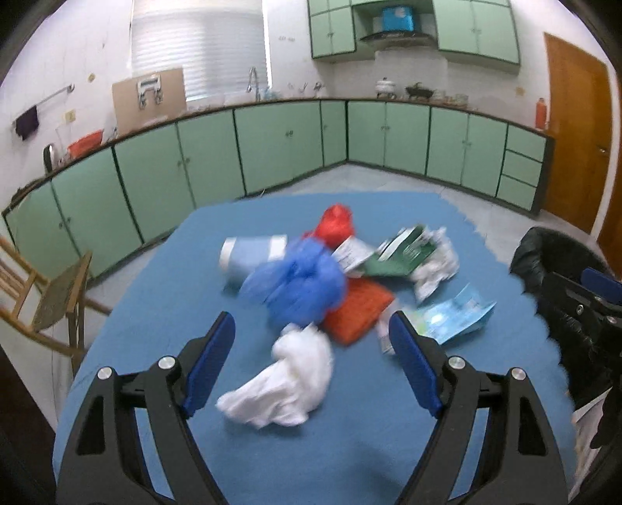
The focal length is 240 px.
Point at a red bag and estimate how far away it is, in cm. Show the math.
Pixel: (336, 223)
Endpoints: (322, 216), (350, 236)
Size in the image = √((350 − 322)² + (236 − 216)²) = 34 px
Real size ≈ 4.6 cm
Distance from the camera = focal length × real size / size in the image = 240 × 4.6 / 34 = 32.5 cm
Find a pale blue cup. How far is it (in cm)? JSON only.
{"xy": [249, 258], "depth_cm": 26.0}
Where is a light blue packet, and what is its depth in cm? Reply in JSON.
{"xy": [453, 317], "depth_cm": 20.6}
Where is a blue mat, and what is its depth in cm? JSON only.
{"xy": [163, 295], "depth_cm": 27.2}
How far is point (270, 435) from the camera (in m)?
0.140
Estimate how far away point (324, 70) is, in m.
2.448
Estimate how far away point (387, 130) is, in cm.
210.4
